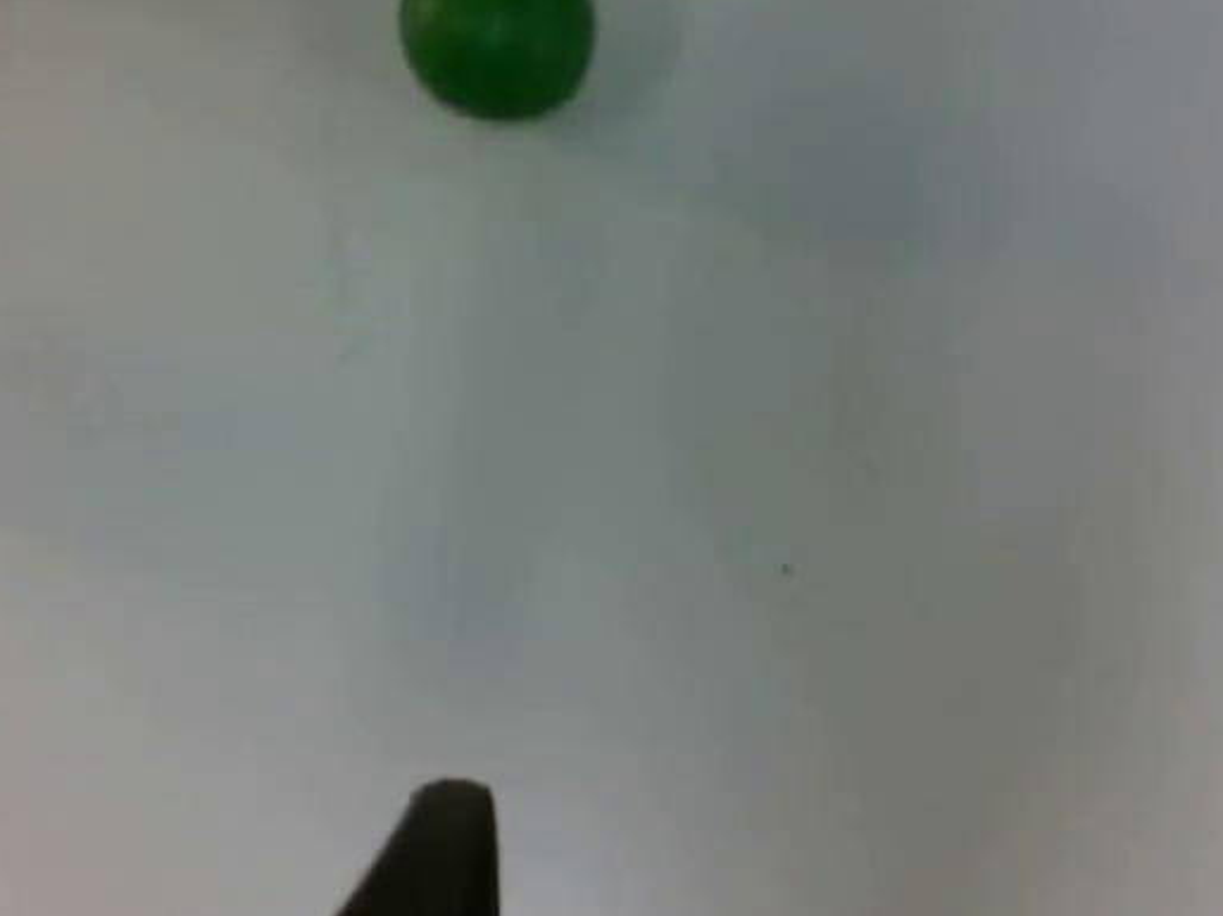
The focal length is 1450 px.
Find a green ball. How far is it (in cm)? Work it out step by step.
Location: (493, 22)
Opposite edges: (398, 23), (596, 23)
Apparent span = 596 - 398 = 198 px
Physical span ≈ 4.6 cm
Depth = focal length * physical span / apparent span = 1450 * 4.6 / 198 = 33.7 cm
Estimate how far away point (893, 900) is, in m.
0.324
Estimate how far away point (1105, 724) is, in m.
0.330
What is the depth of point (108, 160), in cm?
35.8
